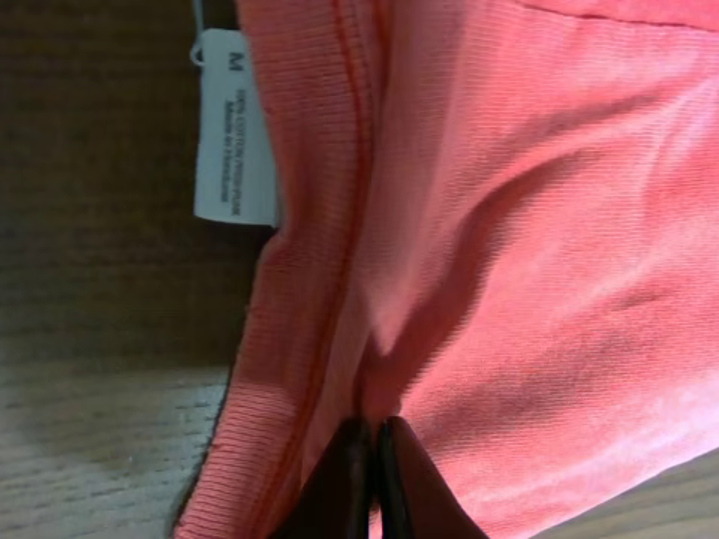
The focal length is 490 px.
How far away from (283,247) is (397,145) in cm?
2.9

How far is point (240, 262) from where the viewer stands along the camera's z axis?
0.311ft

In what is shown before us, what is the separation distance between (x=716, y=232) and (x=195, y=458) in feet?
0.45

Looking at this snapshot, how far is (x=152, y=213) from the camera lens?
0.09m

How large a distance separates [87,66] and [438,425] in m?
0.10

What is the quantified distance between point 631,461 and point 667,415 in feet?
0.06

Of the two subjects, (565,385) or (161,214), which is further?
(565,385)

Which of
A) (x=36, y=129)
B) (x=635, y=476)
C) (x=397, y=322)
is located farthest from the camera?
(x=635, y=476)

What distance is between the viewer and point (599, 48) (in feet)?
0.32

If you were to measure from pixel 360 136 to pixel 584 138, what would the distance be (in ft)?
0.16

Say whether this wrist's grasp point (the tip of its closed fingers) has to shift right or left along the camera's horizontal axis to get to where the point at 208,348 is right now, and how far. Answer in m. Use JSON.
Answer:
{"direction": "left", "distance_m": 0.032}

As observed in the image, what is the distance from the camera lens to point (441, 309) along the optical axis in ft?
0.34

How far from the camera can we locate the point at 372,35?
0.287 feet

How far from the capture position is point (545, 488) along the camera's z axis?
0.13m

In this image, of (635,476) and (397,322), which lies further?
(635,476)

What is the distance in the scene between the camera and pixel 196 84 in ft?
0.28

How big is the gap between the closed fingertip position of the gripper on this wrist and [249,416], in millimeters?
26

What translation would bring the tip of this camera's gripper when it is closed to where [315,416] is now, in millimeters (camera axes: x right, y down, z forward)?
(-11, -3, 7)

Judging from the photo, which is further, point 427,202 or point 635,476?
point 635,476

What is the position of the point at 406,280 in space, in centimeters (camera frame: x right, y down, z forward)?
(1.0, 0.2, 10.0)

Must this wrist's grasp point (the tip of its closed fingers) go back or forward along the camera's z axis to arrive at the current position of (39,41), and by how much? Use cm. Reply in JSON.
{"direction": "back", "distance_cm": 1.8}

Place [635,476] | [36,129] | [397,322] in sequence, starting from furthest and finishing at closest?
1. [635,476]
2. [397,322]
3. [36,129]

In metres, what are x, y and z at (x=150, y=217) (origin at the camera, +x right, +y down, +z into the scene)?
(-0.038, -0.009, 0.089)

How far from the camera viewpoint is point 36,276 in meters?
0.09

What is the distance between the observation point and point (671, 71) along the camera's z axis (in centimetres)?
10.4

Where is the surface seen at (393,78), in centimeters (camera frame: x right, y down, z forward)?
(0.6, -3.5, 8.9)

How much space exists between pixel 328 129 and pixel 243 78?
0.056 ft
